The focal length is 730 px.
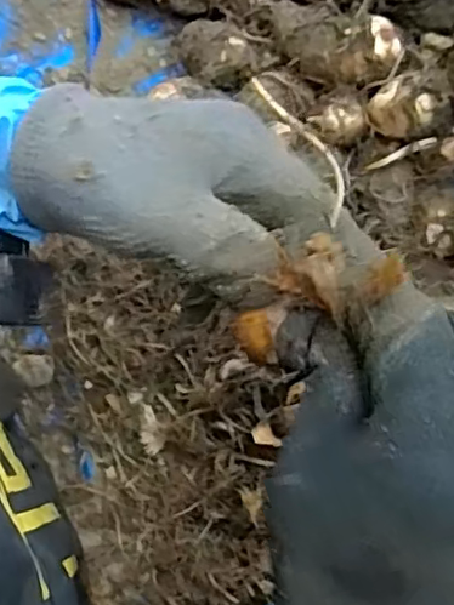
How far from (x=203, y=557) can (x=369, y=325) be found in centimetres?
25.7

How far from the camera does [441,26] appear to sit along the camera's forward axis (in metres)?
0.488

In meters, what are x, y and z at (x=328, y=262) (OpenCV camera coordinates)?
(0.028, -0.011, 0.213)

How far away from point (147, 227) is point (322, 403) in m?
0.082

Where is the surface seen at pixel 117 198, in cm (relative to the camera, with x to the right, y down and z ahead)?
(-3.8, -3.4, 24.5)

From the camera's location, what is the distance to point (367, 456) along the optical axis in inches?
7.73

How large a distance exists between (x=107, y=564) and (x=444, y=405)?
300 millimetres

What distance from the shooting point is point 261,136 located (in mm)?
259

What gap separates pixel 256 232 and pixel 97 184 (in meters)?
0.058

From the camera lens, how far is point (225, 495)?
1.404 feet

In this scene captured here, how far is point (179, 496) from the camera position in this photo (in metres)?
0.428

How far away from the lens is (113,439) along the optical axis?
0.444 m

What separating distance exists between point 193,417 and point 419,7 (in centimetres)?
29.6

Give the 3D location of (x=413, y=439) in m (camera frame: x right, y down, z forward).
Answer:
(0.047, 0.036, 0.187)

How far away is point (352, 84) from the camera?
18.65 inches

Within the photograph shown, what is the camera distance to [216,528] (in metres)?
0.422

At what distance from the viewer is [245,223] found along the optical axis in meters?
0.238
